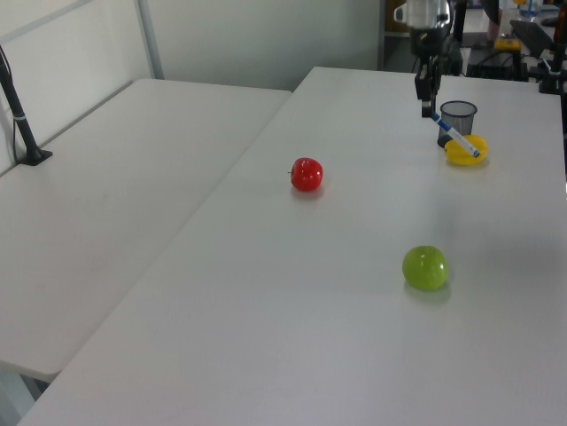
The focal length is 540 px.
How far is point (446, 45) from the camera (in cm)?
102.8
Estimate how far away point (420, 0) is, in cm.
98.6
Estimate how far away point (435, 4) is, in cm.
98.0
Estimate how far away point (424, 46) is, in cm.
102.4
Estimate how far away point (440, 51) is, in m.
1.026
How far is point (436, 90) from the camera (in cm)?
110.1
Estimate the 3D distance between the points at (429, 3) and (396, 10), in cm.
11.1
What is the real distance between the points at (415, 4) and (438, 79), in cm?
16.3
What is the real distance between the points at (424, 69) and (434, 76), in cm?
3.2
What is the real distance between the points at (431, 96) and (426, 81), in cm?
4.6
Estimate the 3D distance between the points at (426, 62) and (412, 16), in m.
0.089
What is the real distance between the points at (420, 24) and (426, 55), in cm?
5.9
